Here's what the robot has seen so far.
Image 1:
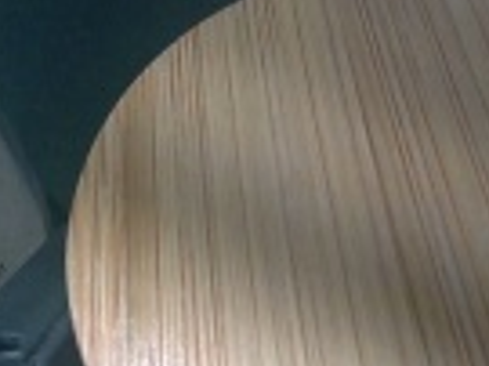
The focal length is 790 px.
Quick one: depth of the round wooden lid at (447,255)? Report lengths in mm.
Its depth is about 55 millimetres.
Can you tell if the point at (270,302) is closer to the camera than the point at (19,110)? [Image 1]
yep
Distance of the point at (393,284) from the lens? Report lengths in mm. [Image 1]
That's 54 millimetres.
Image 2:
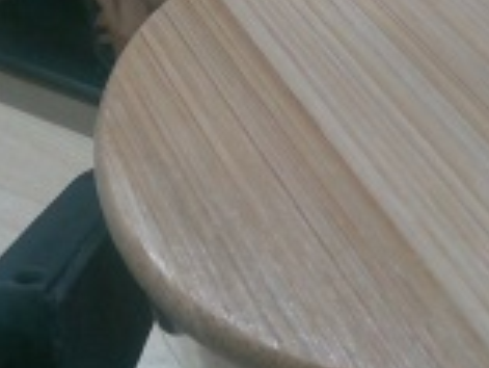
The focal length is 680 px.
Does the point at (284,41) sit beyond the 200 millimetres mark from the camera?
nope
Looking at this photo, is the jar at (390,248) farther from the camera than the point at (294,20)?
nope
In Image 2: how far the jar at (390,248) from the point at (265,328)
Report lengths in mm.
14 millimetres or so.
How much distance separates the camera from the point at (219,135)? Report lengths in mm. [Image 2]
It's about 73 millimetres away.
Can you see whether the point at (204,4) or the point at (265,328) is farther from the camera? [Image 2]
It's the point at (204,4).
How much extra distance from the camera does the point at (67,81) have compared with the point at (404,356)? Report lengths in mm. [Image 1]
146 millimetres behind.
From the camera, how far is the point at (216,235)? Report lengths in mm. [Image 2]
Maybe 65 millimetres.
